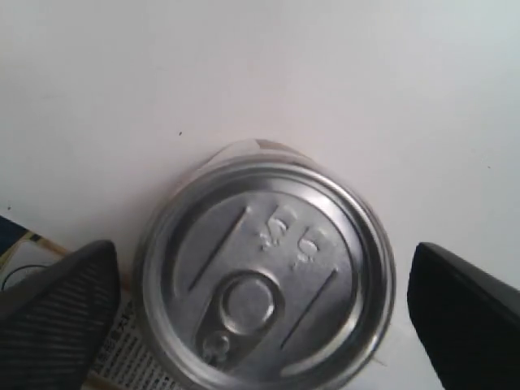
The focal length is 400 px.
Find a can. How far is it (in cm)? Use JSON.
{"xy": [264, 288], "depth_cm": 11.0}
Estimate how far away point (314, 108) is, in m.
0.228
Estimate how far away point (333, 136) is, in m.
0.231
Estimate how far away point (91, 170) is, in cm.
22.7
